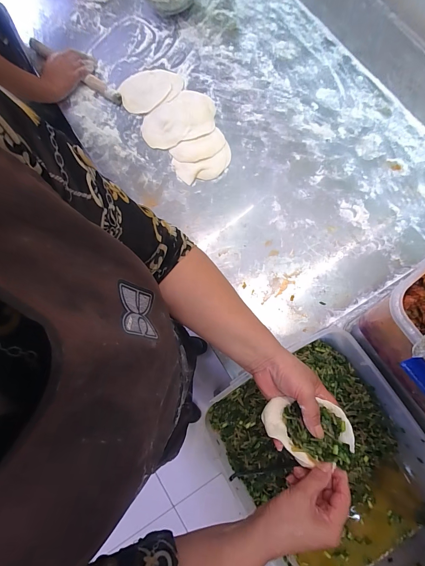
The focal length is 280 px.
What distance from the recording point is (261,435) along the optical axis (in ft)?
1.40

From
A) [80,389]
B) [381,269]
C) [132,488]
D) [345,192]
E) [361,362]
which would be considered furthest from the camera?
[345,192]

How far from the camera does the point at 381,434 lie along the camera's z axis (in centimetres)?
46.9

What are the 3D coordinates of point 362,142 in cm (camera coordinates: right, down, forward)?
(34.7, -32.0, 68.6)

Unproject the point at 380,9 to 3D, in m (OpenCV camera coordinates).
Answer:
(0.378, -0.608, 0.696)

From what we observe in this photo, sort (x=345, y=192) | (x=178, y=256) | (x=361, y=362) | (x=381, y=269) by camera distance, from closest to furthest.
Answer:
(x=178, y=256) → (x=361, y=362) → (x=381, y=269) → (x=345, y=192)

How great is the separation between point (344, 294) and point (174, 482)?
3.458 feet

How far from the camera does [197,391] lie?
1272mm

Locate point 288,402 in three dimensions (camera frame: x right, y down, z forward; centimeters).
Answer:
(10.1, 16.2, 36.3)

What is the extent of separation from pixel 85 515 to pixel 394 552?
60.9 centimetres

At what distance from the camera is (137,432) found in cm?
23.3

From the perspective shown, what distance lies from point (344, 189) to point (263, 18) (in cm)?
53.5

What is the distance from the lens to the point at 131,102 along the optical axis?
0.74 metres

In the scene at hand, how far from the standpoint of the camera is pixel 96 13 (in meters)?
0.84

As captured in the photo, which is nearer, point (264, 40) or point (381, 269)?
point (381, 269)

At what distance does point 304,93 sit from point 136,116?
1.345 ft

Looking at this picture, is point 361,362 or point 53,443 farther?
point 361,362

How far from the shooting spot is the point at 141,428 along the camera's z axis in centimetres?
23.6

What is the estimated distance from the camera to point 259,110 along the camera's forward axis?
71.7 centimetres

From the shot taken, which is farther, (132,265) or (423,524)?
(423,524)

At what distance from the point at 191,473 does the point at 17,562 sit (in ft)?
3.81

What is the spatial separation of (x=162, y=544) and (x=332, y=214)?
0.64m

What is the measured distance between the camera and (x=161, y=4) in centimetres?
79.4
